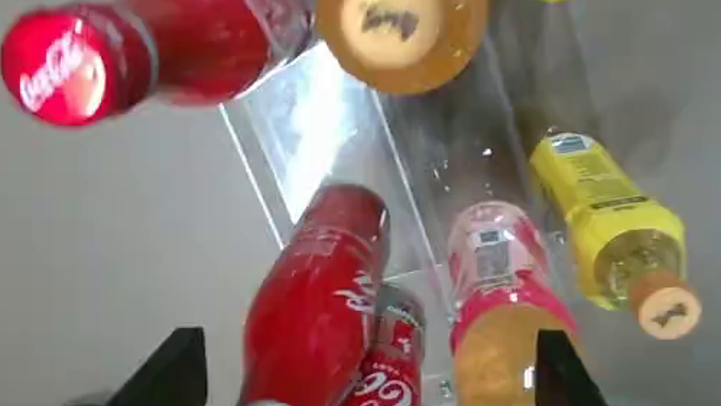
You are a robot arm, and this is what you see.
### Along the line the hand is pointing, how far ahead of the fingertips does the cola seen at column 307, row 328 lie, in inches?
2.0 inches from the fingertips.

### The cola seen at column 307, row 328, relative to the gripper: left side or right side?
That's left.

